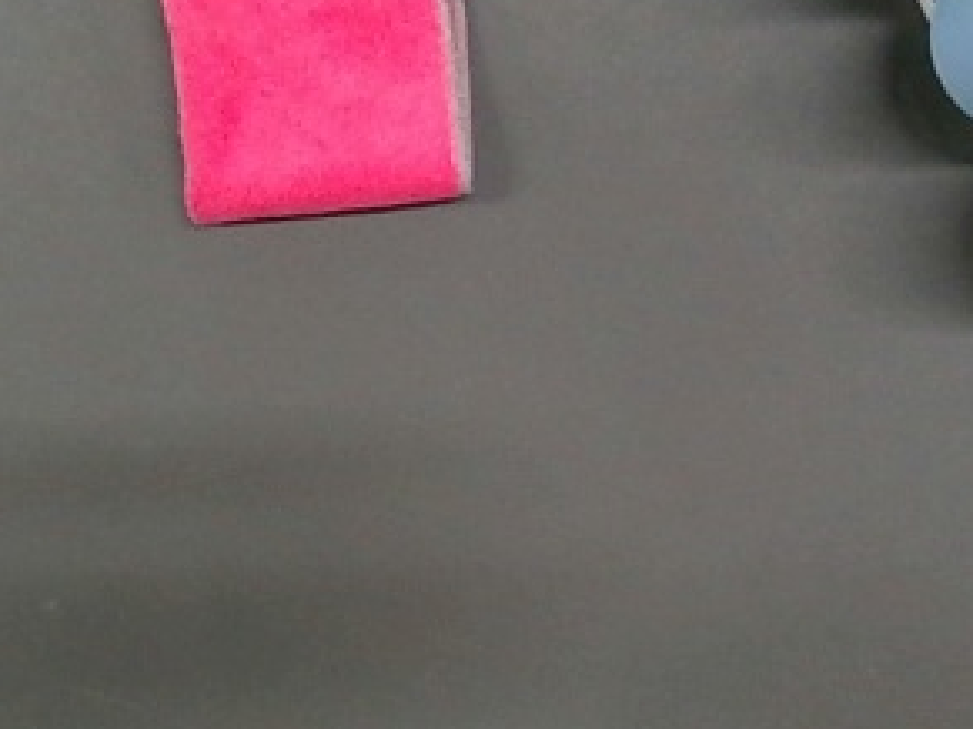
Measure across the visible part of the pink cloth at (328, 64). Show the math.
True size ≈ 11.9 cm
Edge pixels: (176, 78), (462, 52)
Size in pixels = √((462 − 176)² + (78 − 52)²) = 287 px
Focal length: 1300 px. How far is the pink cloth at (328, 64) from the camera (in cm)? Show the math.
Distance = focal length × true size ÷ size in pixels = 1300 × 11.9 ÷ 287 = 53.9 cm
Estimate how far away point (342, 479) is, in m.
0.583
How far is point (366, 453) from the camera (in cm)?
58.1
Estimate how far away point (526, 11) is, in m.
0.545
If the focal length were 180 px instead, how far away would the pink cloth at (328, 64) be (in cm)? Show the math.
Distance = focal length × true size ÷ size in pixels = 180 × 11.9 ÷ 287 = 7.5 cm
